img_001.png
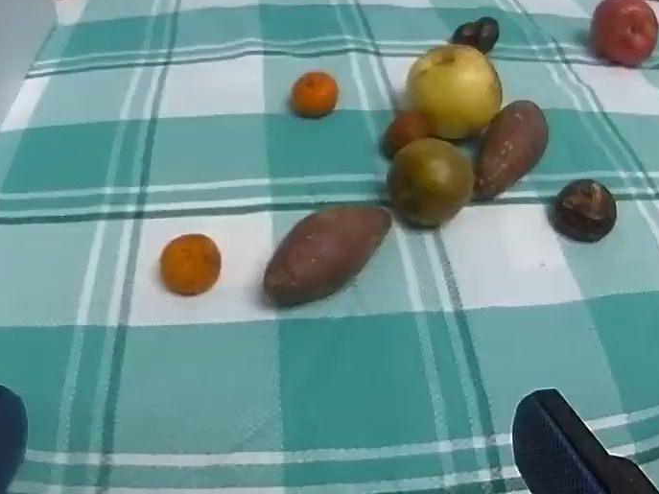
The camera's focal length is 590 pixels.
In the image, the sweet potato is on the right.
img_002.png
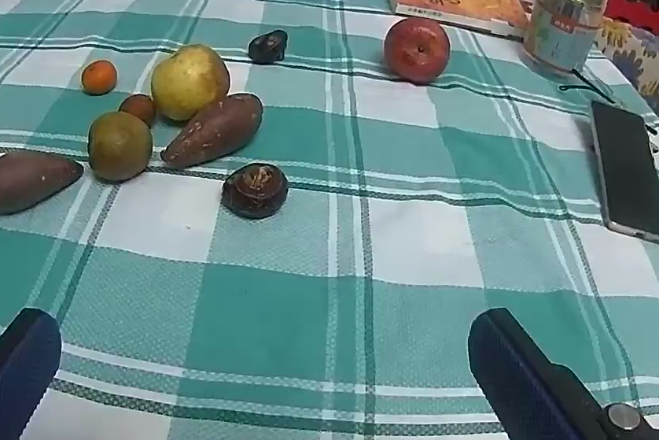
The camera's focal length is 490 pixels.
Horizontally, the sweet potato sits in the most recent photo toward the left.
